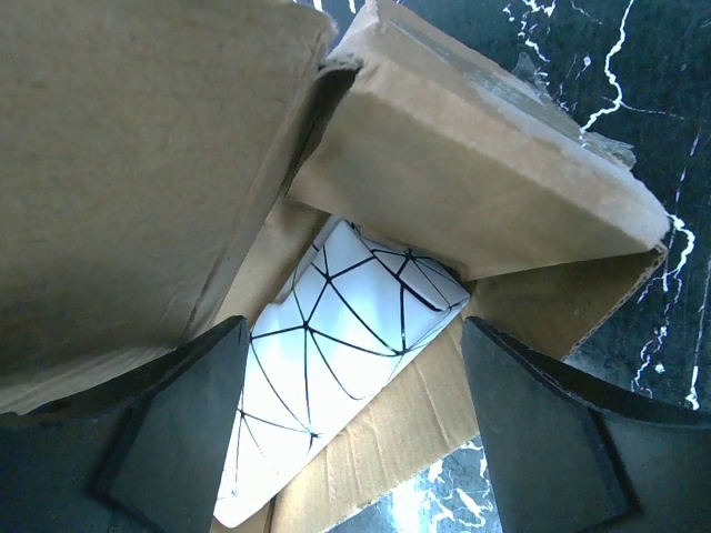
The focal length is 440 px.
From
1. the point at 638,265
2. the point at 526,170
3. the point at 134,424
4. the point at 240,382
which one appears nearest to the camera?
the point at 134,424

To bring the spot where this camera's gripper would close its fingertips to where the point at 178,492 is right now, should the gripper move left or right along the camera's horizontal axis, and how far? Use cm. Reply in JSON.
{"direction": "left", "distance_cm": 3.7}

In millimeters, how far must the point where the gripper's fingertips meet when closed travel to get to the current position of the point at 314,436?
63

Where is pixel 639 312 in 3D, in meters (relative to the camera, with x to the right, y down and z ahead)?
(0.088, 0.013, 0.136)

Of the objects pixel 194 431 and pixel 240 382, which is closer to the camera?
pixel 194 431

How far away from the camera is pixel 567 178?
0.325 ft

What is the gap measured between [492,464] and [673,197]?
9.3cm

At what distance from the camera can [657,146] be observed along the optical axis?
126 millimetres

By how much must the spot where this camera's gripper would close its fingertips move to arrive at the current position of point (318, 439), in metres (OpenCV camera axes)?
(-0.016, 0.052, 0.034)

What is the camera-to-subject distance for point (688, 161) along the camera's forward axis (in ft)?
0.40

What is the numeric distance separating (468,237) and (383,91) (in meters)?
0.06

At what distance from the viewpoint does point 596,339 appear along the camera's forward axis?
0.477 feet

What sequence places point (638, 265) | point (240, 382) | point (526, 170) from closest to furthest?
point (526, 170)
point (638, 265)
point (240, 382)

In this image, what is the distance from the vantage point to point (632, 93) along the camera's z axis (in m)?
0.13

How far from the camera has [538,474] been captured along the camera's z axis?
3.46 inches

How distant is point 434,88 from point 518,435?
0.255ft

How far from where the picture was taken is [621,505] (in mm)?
63

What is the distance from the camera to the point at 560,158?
9.8 cm

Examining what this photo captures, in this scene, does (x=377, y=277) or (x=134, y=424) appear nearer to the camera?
(x=134, y=424)

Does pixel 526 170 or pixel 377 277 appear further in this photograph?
pixel 377 277

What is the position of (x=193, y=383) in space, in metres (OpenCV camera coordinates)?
(-0.039, 0.026, 0.101)

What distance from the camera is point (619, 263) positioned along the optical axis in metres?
0.12

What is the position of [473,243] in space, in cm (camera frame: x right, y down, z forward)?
(3.3, -0.8, 12.8)

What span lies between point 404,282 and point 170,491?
0.08 m

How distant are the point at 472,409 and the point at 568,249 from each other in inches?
2.46

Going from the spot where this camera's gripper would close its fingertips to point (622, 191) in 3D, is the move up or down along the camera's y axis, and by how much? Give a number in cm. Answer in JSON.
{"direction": "up", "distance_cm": 3.9}

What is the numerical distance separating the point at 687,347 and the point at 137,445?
148mm
